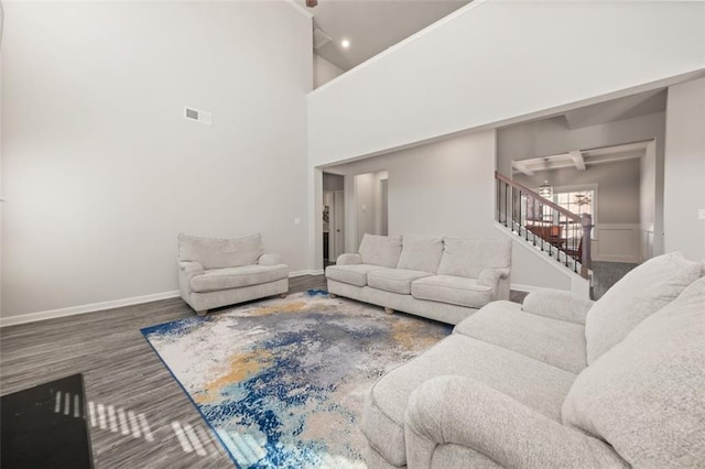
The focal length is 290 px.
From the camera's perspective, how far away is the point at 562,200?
30.1 ft

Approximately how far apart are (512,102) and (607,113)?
290cm

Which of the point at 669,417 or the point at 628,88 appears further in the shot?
the point at 628,88

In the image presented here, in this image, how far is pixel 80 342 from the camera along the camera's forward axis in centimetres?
263

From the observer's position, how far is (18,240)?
314 centimetres

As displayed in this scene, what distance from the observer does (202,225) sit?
14.8 feet

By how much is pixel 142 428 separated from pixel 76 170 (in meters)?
3.43

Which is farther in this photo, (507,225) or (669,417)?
(507,225)

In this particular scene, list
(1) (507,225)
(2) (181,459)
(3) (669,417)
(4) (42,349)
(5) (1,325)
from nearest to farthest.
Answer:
1. (3) (669,417)
2. (2) (181,459)
3. (4) (42,349)
4. (5) (1,325)
5. (1) (507,225)

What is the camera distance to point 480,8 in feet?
11.0

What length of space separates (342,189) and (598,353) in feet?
23.2

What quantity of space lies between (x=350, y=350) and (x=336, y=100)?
4.46 meters

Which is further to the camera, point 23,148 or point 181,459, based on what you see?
point 23,148

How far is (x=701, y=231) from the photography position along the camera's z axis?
2.79 metres

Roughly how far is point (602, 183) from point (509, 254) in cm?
747

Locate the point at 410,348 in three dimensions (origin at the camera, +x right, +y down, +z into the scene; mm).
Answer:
(491, 968, 2447)

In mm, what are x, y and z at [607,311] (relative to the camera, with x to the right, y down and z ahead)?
(1150, 345, 1300)

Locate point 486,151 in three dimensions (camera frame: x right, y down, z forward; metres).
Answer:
(2.26, -1.40, 4.86)

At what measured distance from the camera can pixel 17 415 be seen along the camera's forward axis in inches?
64.2

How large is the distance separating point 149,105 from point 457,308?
4751 mm

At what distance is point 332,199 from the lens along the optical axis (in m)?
8.11

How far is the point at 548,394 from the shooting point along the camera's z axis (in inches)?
39.8

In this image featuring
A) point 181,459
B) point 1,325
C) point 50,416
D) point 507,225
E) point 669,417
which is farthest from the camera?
point 507,225
